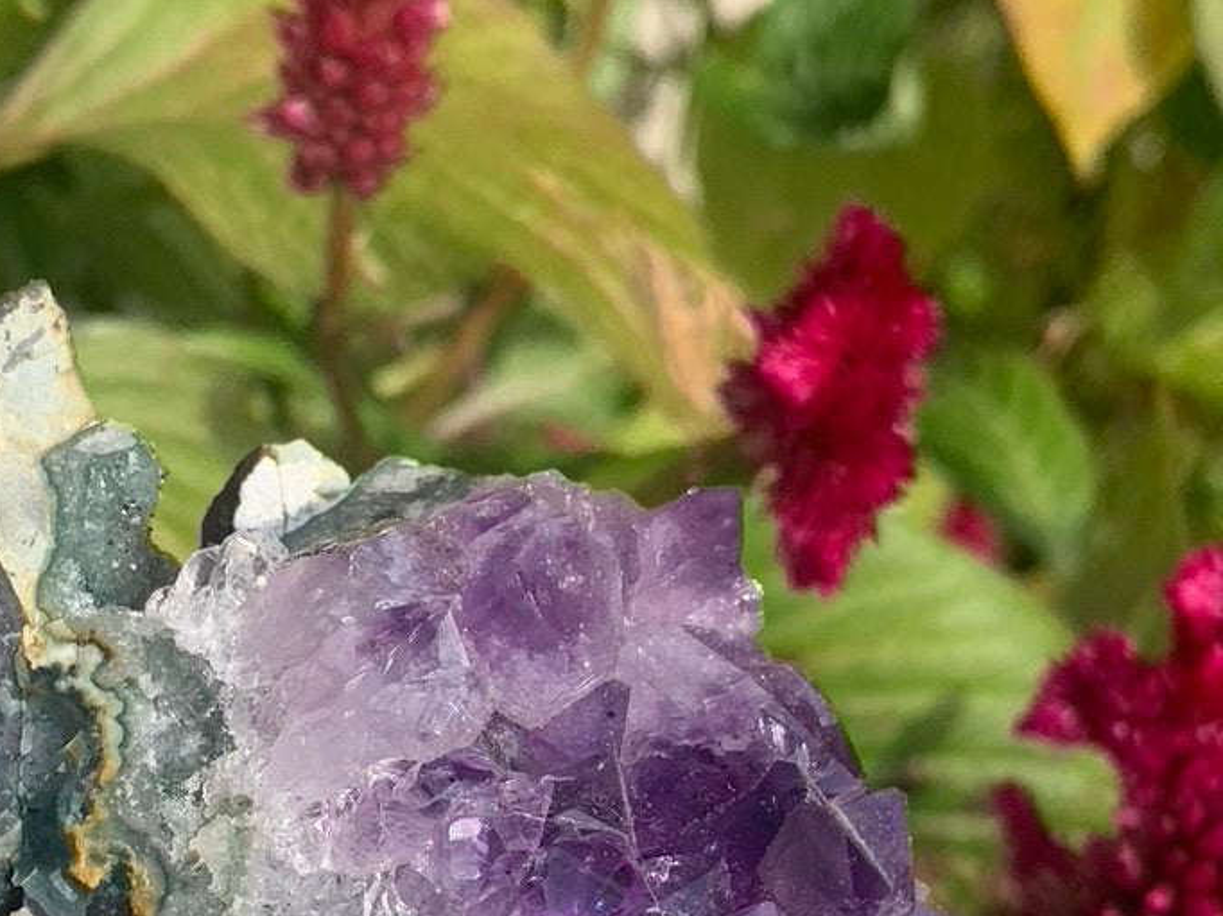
> Depth of the sunlit leaf seen at (459, 174) from the viewer?
Estimated at 25 cm.
> What's the depth to the green leaf seen at (565, 205)?
I'd estimate 25 cm.
